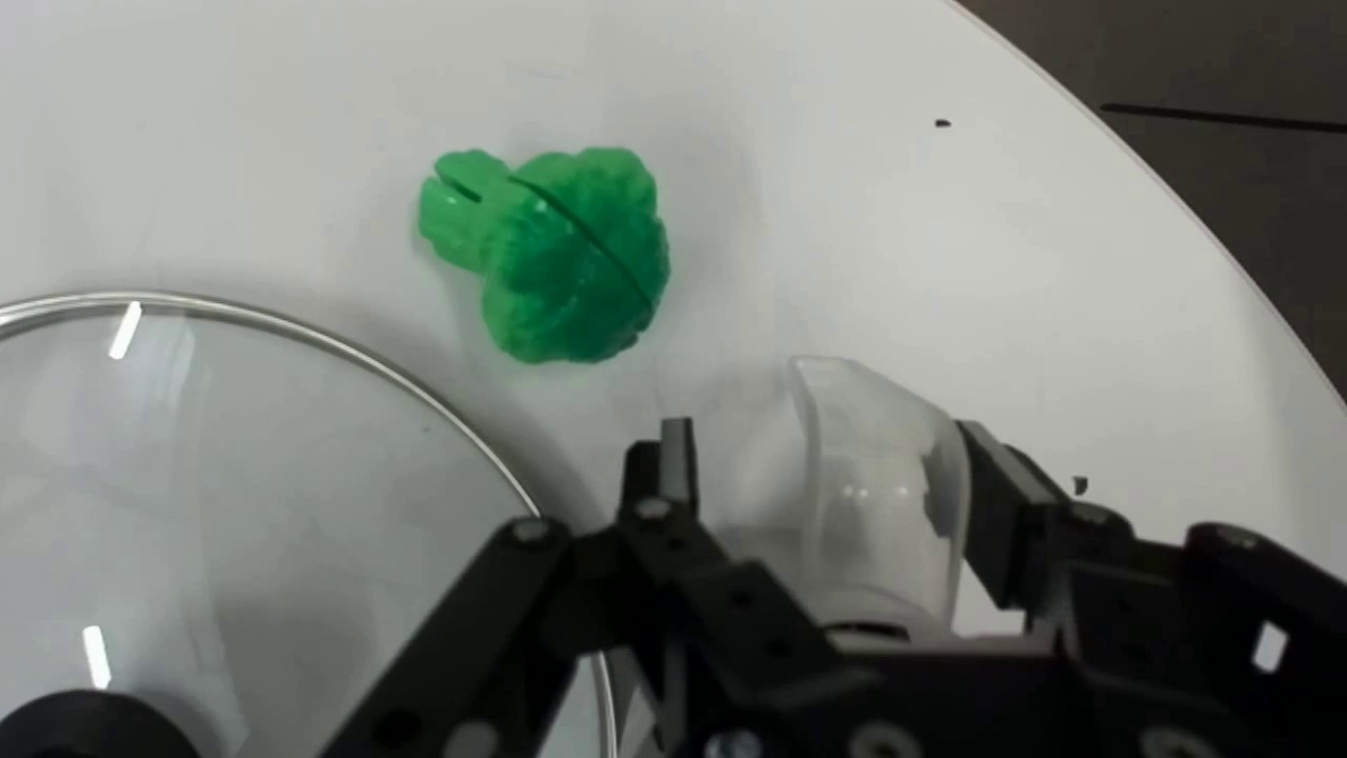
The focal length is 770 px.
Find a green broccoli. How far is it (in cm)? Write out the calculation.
Location: (549, 227)
Opposite edges: (542, 155), (546, 360)
Apparent size = √((546 − 542)² + (360 − 155)²) = 205 px
Actual size ≈ 4.3 cm
Depth = focal length × actual size ÷ apparent size = 770 × 4.3 ÷ 205 = 16.2 cm
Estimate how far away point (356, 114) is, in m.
0.202
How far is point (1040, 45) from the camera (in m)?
0.912
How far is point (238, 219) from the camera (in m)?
0.203
